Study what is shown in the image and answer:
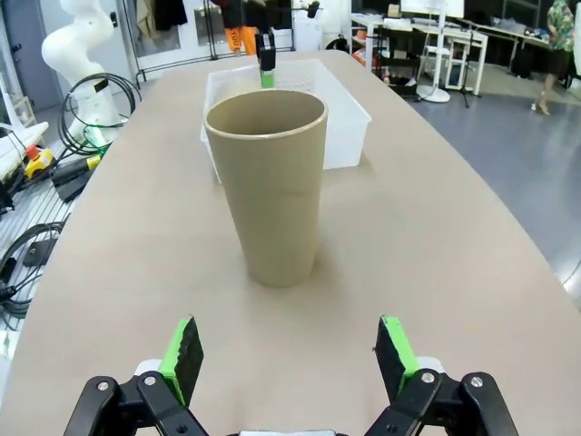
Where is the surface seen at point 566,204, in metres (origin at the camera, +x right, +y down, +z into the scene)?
(1.815, -0.173, 1.642)

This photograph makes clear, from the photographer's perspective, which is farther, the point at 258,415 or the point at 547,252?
the point at 547,252

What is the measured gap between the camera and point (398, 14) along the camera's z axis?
2.50m

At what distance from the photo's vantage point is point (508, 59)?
3.74m

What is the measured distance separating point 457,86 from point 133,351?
360.8cm

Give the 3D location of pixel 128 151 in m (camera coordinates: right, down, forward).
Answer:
(-0.289, -0.141, 0.527)

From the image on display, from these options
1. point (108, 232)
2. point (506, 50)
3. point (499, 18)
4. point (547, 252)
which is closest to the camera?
point (108, 232)

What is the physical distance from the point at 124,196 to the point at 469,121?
9.291ft

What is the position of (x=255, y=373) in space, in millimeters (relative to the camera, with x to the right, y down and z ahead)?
(-28, 113, 244)

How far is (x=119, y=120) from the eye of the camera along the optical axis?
2.829 feet

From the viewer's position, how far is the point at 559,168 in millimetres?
1952

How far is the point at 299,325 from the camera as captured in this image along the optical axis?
275 millimetres

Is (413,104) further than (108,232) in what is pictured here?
Yes

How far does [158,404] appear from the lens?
0.09 metres

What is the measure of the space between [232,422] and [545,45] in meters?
5.51

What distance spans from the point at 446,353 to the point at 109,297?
12.75 inches

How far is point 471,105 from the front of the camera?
269.9cm

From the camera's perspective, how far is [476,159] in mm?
2001

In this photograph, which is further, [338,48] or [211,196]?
[338,48]

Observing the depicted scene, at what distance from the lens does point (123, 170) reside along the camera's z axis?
480 mm

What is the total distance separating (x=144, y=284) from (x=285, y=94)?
8.97 inches

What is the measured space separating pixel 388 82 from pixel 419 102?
337 millimetres

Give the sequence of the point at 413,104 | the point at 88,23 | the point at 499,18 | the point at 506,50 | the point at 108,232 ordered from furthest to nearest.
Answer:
1. the point at 506,50
2. the point at 499,18
3. the point at 413,104
4. the point at 88,23
5. the point at 108,232
